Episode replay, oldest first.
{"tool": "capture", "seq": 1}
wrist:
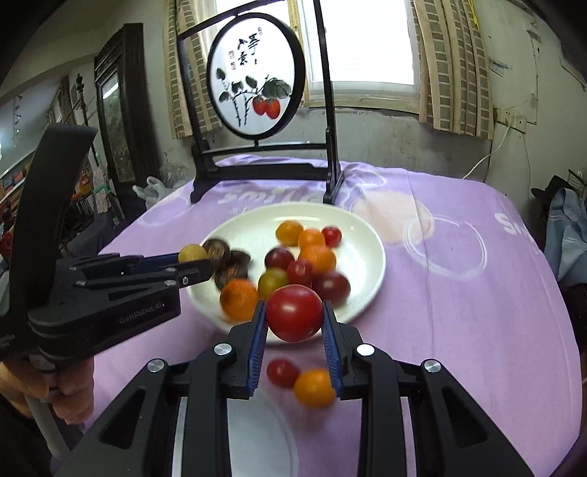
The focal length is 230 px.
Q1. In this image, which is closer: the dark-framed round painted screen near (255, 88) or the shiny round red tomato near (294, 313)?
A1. the shiny round red tomato

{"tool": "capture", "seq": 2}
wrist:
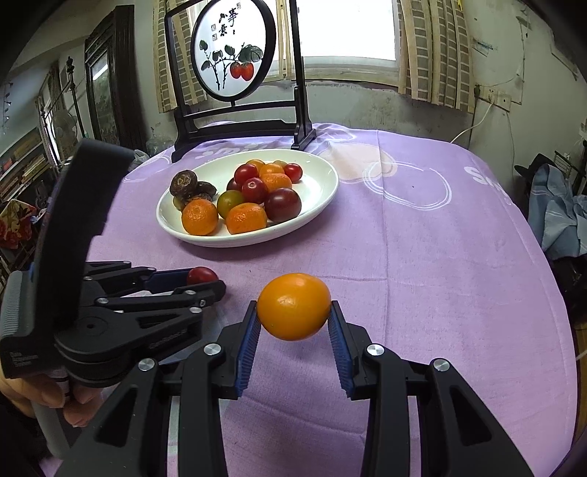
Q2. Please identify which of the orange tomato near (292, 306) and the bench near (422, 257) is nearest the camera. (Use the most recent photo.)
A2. the orange tomato

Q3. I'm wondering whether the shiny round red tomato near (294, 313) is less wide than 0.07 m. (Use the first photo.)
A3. yes

